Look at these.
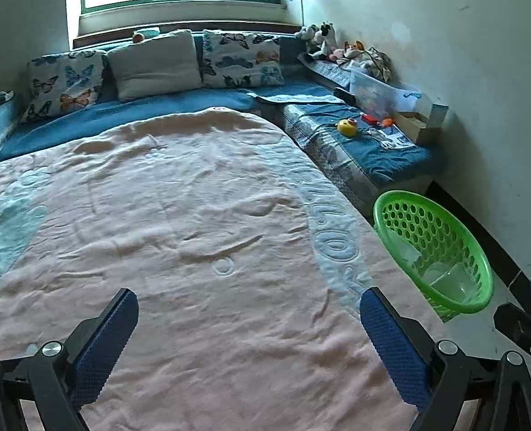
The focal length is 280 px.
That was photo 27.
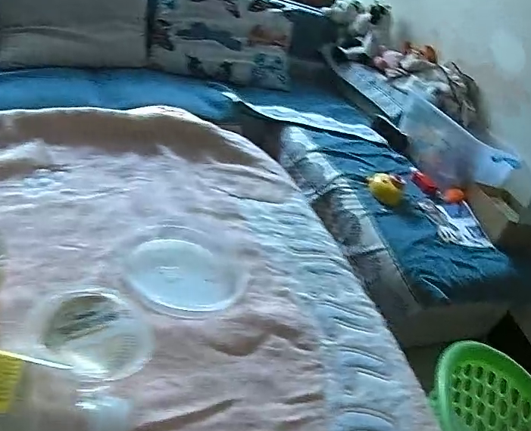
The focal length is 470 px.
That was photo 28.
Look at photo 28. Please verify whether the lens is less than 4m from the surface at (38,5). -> Yep
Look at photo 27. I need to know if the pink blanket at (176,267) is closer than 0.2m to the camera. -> Nope
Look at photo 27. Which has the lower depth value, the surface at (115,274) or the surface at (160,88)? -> surface at (115,274)
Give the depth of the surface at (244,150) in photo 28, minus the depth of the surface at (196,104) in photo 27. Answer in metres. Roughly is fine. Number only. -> -0.96
